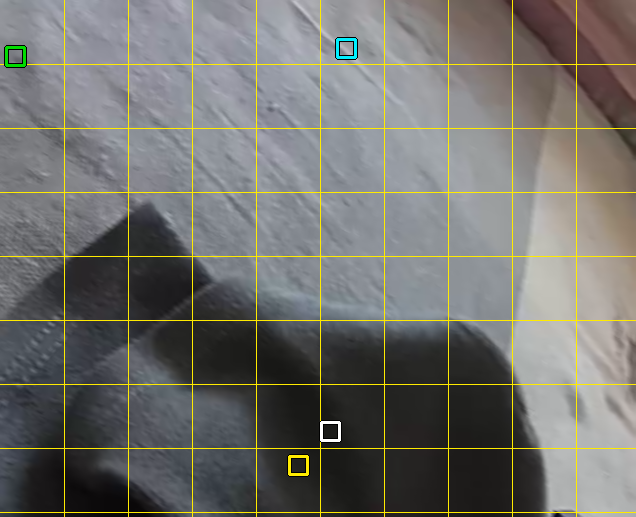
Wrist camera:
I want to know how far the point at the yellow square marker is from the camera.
16.0 cm
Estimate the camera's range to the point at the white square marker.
16.6 cm
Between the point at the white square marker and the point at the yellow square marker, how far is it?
1.1 cm
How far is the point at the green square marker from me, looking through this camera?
20.5 cm
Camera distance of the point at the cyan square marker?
38.3 cm
